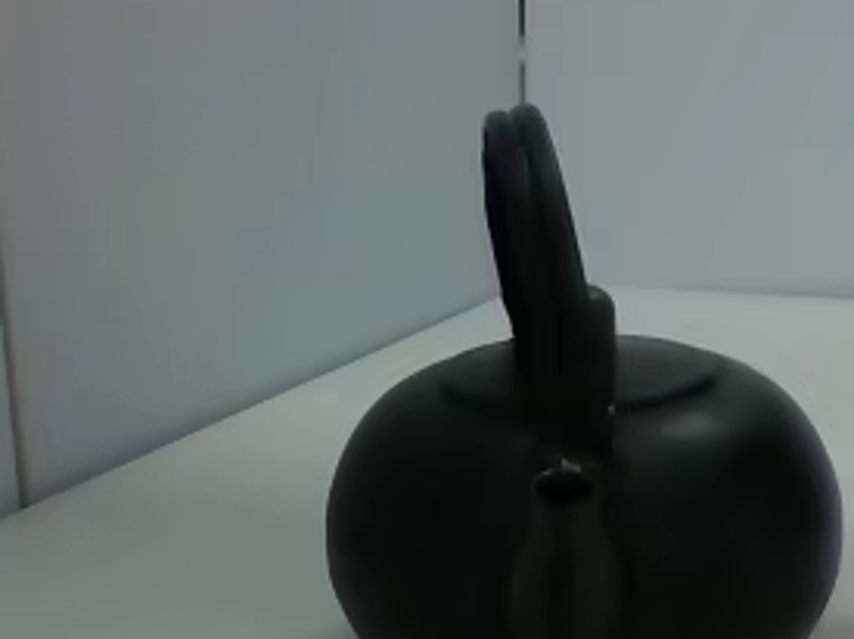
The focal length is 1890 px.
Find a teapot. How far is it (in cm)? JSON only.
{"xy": [585, 522], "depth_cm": 43.6}
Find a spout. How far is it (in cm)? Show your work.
Location: (563, 603)
Edges: (510, 590), (619, 590)
Apparent span = 619 - 510 = 109 px
Physical span ~ 2.5 cm
Distance from the camera = focal length * physical span / apparent span = 1890 * 2.5 / 109 = 43.3 cm
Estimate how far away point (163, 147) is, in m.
0.74
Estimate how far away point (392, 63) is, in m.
0.86
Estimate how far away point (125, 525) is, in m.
0.68
